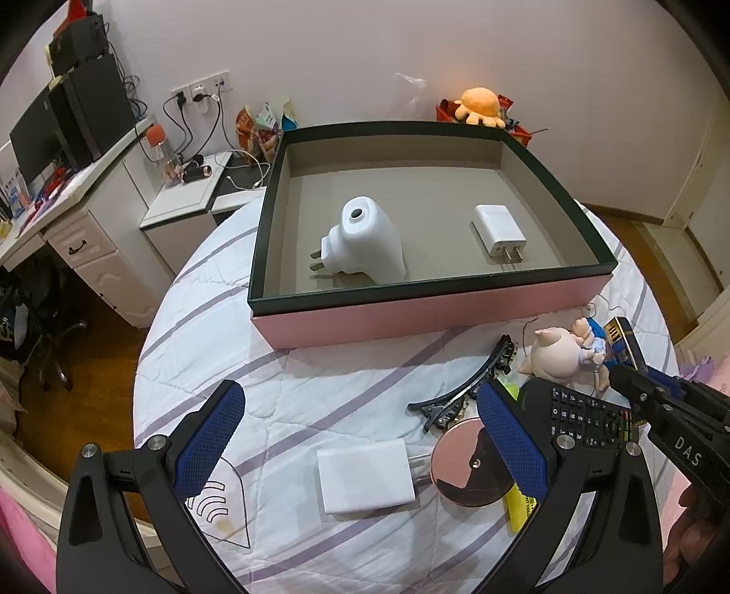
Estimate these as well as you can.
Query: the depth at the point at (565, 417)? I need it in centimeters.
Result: 13.1 centimeters
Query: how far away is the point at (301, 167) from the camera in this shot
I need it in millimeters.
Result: 305 millimeters
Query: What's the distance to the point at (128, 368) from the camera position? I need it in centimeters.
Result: 92.7 centimeters
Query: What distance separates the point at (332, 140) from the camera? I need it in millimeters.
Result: 287 millimeters
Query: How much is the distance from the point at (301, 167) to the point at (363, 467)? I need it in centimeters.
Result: 31.1 centimeters
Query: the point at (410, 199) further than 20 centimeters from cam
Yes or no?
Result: Yes
